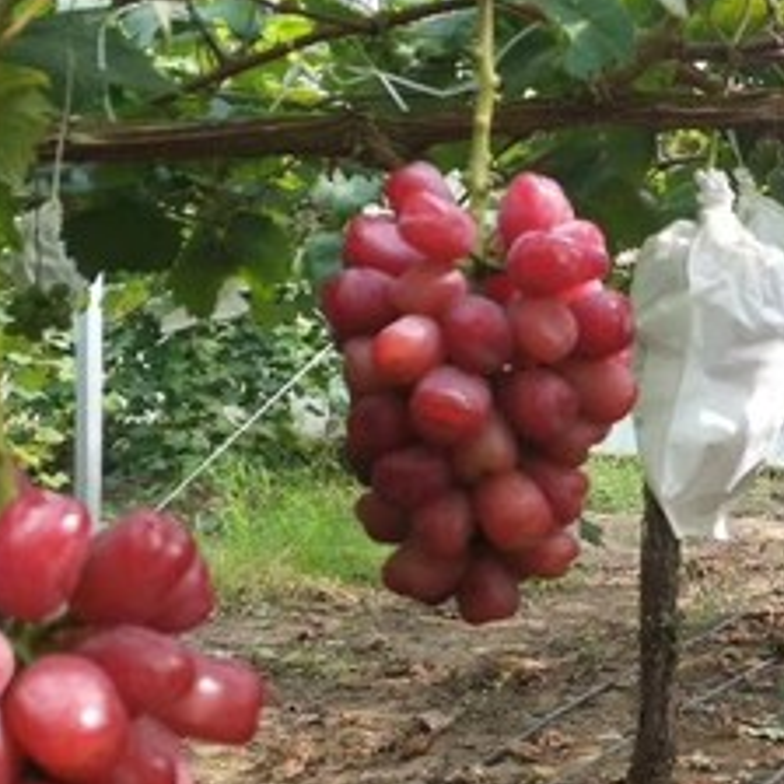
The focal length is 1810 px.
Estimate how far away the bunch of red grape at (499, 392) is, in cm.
129.2
